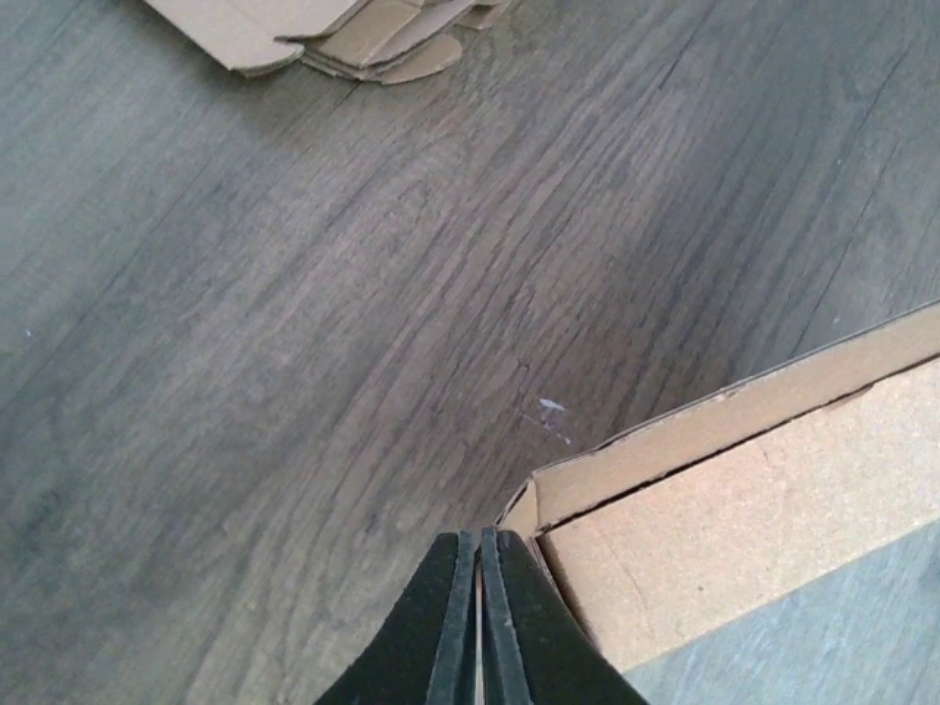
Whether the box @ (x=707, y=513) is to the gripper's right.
yes
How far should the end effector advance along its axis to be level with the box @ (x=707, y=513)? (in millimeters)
about 21 mm
